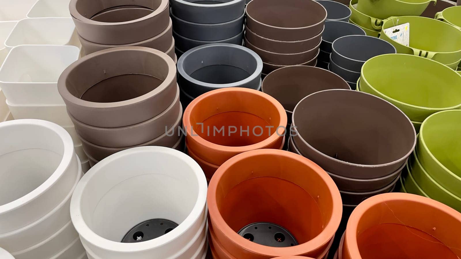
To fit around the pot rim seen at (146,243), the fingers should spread 167 millimetres.
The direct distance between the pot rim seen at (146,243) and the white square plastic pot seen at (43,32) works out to 551 millimetres.
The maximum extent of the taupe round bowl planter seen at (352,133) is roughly 208 millimetres.
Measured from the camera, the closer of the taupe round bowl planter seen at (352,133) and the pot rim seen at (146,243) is the pot rim.
